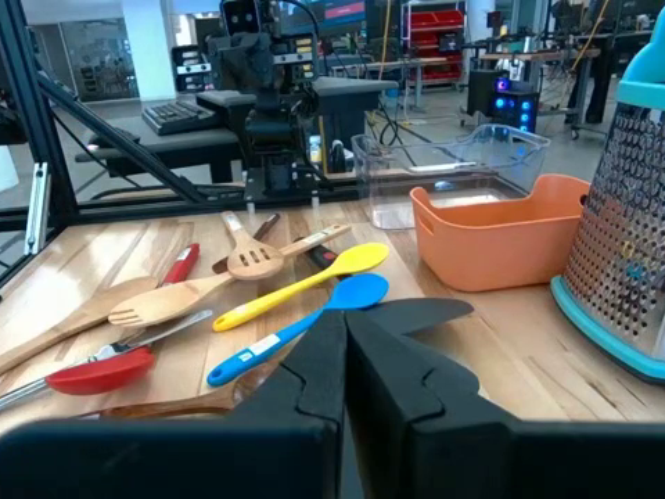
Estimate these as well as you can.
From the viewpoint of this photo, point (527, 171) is 604 mm away.
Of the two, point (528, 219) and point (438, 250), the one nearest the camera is point (438, 250).
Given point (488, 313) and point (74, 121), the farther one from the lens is point (74, 121).
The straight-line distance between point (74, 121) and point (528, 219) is 715 mm.
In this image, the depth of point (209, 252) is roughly 597 mm.
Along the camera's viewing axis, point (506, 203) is 577 mm out.
